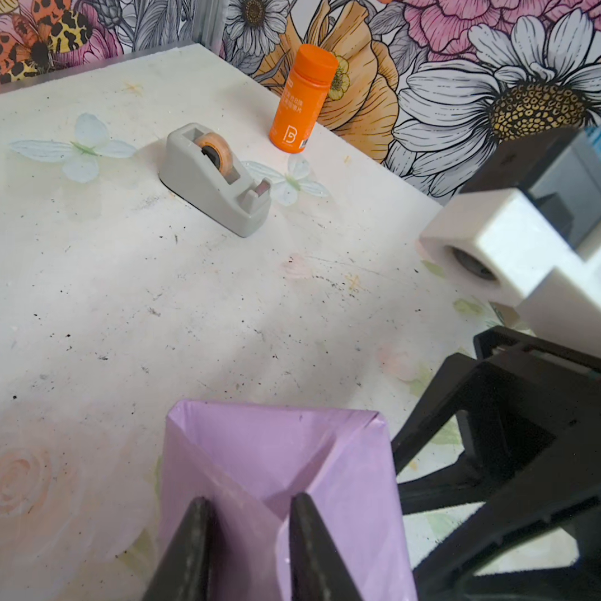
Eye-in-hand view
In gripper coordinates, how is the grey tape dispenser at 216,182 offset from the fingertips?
3.1 cm to the left, 2.1 cm up, 32.4 cm forward
